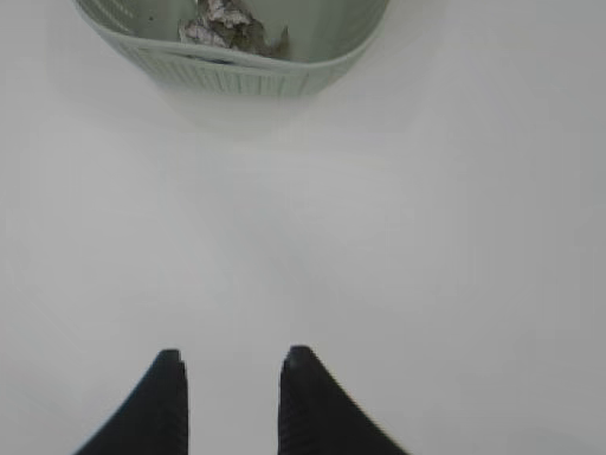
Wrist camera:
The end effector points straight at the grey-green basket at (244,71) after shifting 10 mm to the right and 34 mm up.
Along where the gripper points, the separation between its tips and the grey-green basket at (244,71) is 178 mm.
